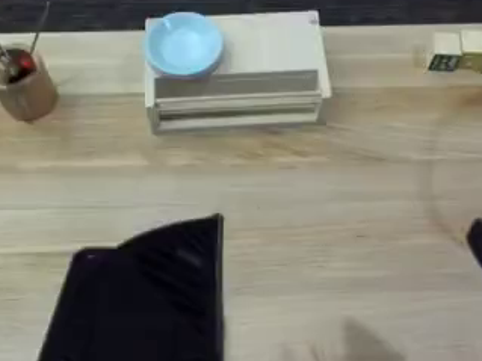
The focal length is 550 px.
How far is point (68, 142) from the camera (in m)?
0.59
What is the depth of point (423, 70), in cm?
62.3
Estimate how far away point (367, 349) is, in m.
0.49
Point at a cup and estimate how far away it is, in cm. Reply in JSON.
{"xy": [26, 95], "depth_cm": 56.5}
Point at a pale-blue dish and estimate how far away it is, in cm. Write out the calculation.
Location: (185, 38)
Edge pixels: (145, 45), (222, 45)
Apparent size = 222 - 145 = 77 px
Actual size ≈ 7.8 cm
Depth = focal length * actual size / apparent size = 550 * 7.8 / 77 = 55.7 cm
